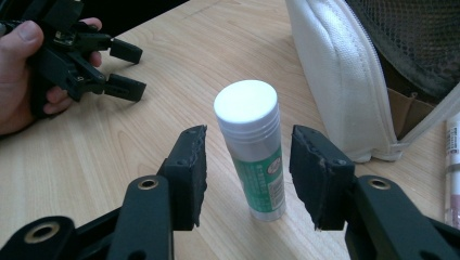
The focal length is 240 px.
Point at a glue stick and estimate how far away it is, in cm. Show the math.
Position in the image: (250, 157)
Endpoints: (230, 154), (281, 147)
Span in pixels = √((281 − 230)² + (154 − 147)²) = 51 px
Actual span ≈ 2.3 cm
Depth = focal length × actual span ÷ span in pixels = 240 × 2.3 ÷ 51 = 10.8 cm
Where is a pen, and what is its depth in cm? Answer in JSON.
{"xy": [452, 163], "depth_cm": 14.8}
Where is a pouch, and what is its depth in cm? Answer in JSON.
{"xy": [341, 81], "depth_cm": 11.8}
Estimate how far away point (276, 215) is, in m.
0.148
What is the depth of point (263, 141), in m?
0.094
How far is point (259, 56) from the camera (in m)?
0.285
